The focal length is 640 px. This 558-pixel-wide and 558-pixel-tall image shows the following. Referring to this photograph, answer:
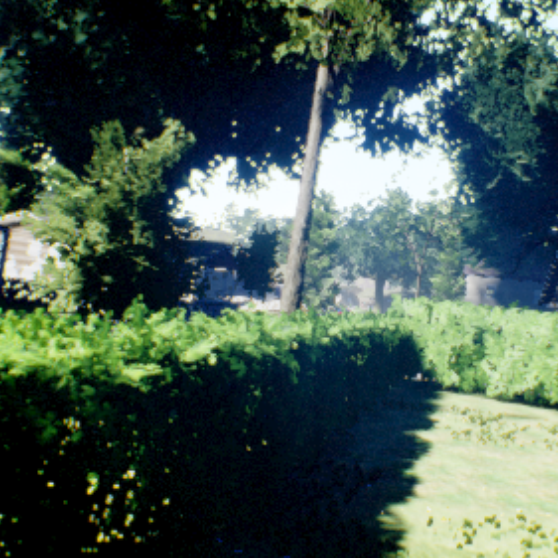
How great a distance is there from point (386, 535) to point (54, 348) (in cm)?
529

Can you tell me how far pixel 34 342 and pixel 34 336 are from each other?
19 cm

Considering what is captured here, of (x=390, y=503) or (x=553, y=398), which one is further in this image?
(x=553, y=398)

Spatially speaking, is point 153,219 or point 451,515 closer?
point 451,515

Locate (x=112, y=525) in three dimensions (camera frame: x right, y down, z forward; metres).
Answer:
(-1.04, 1.59, 4.45)

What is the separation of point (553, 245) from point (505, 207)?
1022 centimetres

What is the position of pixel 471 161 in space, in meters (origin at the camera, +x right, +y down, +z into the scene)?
(14.15, -8.54, 44.32)

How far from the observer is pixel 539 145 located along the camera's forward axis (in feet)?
148

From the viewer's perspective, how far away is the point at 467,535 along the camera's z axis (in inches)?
292

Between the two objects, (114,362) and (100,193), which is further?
(100,193)

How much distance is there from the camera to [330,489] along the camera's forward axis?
8.87 metres

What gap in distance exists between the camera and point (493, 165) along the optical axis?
43404 mm

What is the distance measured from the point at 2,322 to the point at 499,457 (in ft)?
32.6

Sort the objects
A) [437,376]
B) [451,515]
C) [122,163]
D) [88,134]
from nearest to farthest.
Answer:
[451,515]
[122,163]
[437,376]
[88,134]

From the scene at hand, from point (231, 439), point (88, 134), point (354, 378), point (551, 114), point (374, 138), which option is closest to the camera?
point (231, 439)

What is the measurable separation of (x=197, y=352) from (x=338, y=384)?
540 cm

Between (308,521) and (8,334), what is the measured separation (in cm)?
529

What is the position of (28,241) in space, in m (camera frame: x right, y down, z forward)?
(-19.35, -3.15, 54.04)

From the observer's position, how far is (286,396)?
7674 millimetres

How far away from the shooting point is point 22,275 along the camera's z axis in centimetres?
5398

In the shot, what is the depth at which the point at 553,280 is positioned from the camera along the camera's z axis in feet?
95.6

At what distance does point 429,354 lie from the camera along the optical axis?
20594 mm

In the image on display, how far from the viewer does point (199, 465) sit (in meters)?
5.45
